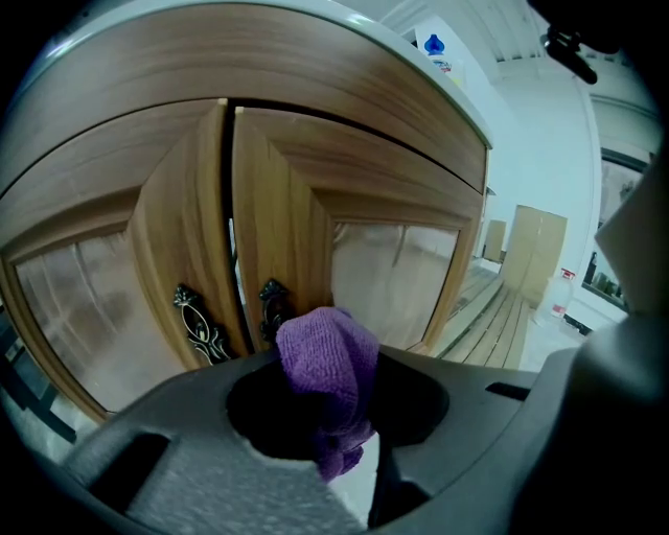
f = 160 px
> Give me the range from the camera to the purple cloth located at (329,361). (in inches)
2.2 in
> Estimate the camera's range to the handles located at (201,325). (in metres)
0.061 m
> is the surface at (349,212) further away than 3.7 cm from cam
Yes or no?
yes
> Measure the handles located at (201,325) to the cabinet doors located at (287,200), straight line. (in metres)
0.074 m
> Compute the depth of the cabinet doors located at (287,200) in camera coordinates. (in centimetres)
6.5 cm
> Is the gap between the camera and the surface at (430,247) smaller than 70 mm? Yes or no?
no
